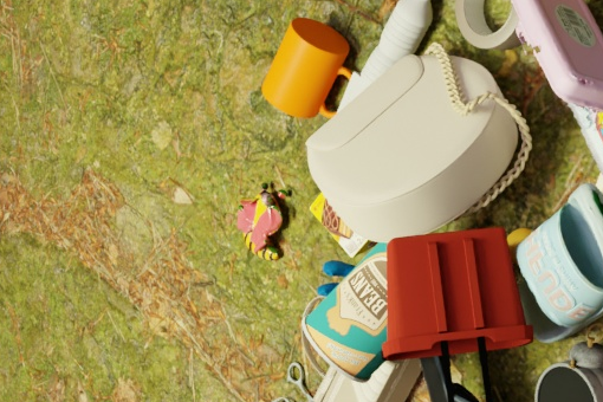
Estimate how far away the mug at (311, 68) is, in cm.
133.1
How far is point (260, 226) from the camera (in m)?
1.430
